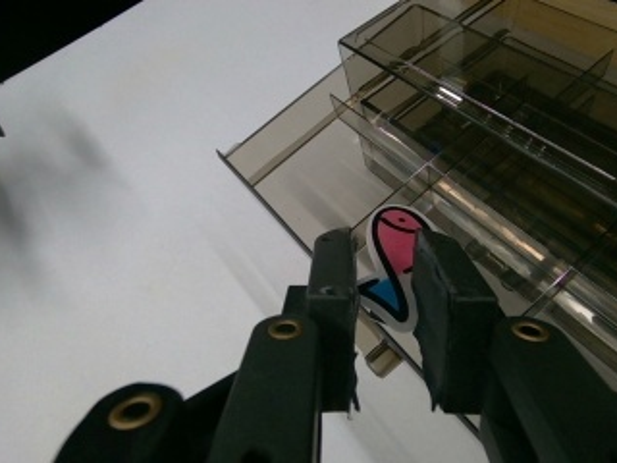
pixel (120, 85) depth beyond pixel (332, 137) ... 11.9 cm
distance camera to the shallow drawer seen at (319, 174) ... 31.0 cm
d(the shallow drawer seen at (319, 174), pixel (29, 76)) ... 39.9 cm
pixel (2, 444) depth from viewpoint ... 26.8 cm
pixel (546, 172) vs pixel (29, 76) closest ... pixel (546, 172)
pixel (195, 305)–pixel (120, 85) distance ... 28.3 cm
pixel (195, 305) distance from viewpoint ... 28.1 cm
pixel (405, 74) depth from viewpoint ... 19.1 cm
